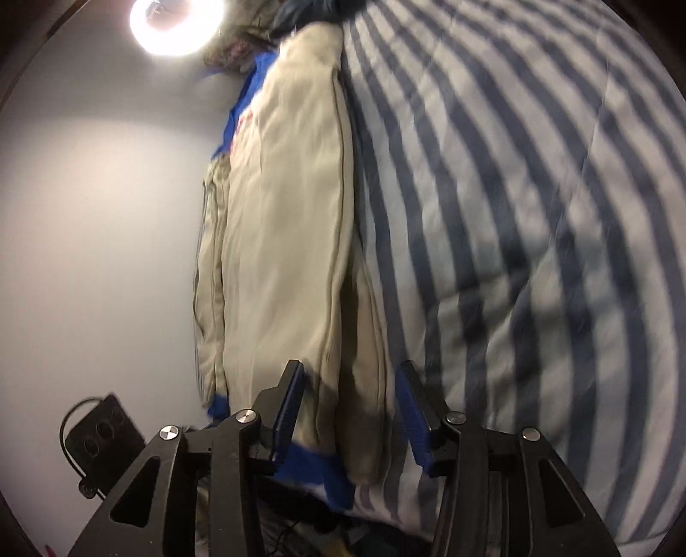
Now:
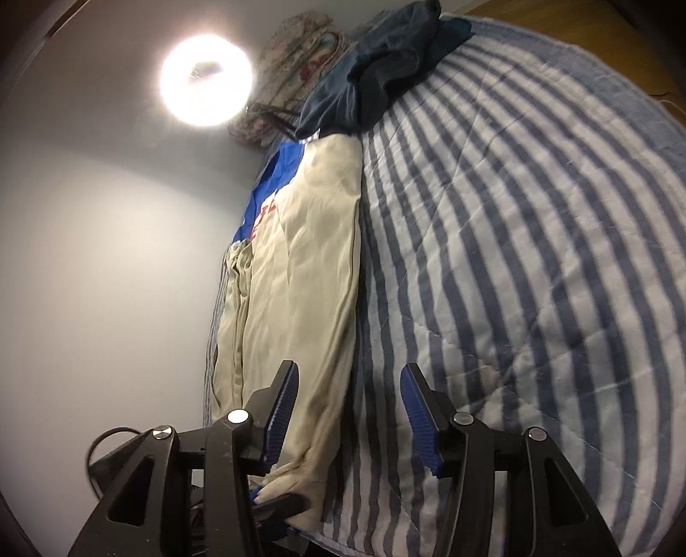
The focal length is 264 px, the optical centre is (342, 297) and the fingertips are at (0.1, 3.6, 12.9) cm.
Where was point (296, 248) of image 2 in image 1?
[271, 135]
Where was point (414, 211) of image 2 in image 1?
[404, 64]
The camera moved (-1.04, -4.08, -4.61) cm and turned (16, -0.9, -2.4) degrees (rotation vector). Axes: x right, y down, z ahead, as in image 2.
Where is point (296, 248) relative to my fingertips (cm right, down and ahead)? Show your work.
Same point in image 1: (271, 135)
Lens distortion: too large to triangulate
Depth ~ 30.4 cm
Right of the camera ~ -5.4 cm
Down from the camera ~ -5.8 cm
From the fingertips = (right, down, depth) - fingertips = (-5.4, -5.8, 30.4) - (0.1, 3.6, 12.9) = (-5.5, -9.4, 17.5) cm
Is that point where the fingertips would close? no
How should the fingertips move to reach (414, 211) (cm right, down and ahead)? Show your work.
Same point in image 1: (404, 64)
Lens distortion: too large to triangulate
Depth ~ 19.5 cm
Right of the camera ~ 5.7 cm
Down from the camera ~ -6.8 cm
From the fingertips = (right, down, depth) - fingertips = (5.7, -6.8, 19.5) - (0.1, 3.6, 12.9) = (5.6, -10.4, 6.6) cm
Is that point where the fingertips would close? no
